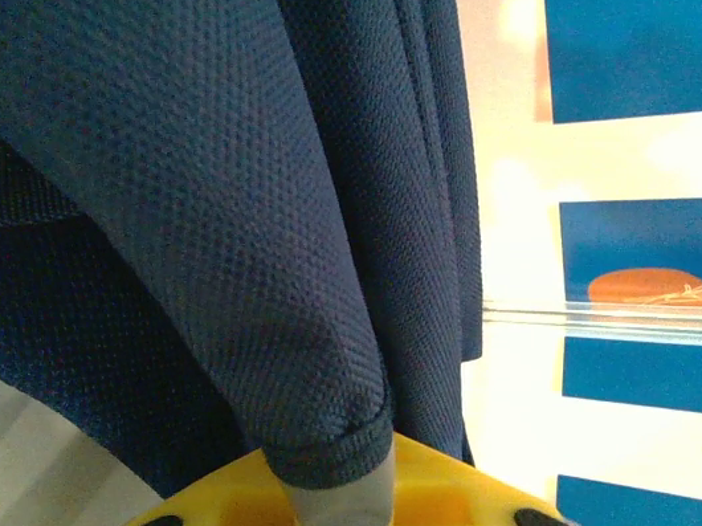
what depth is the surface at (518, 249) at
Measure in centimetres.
71.7
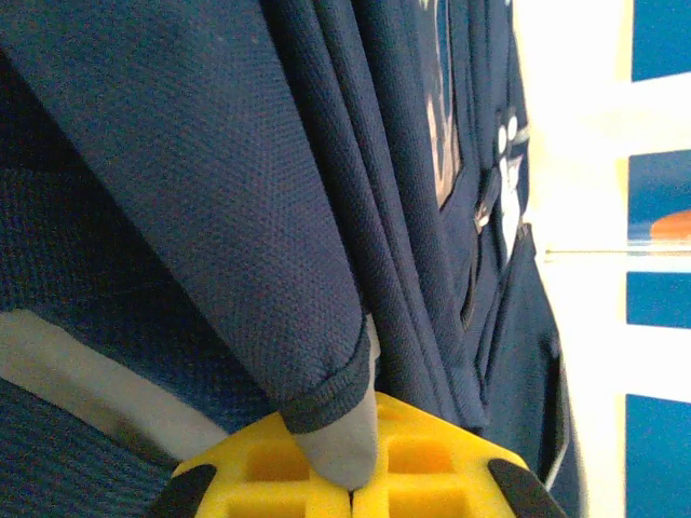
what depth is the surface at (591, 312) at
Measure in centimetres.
73.6
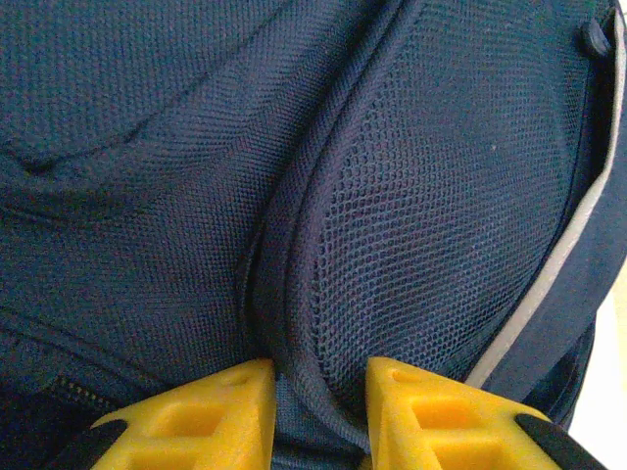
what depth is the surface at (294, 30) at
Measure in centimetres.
7.3
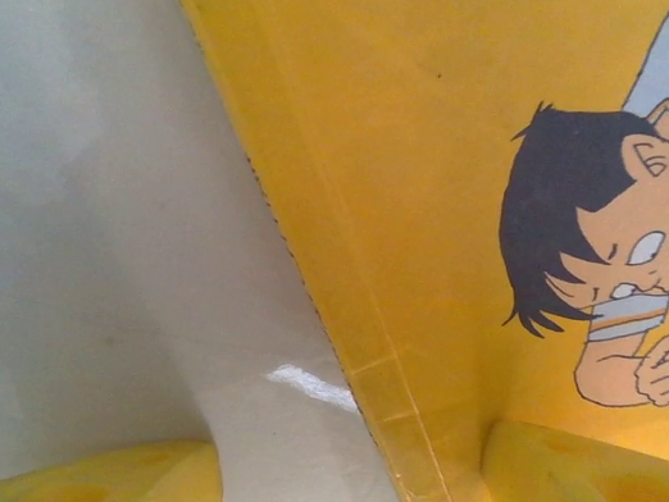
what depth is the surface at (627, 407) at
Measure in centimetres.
8.5
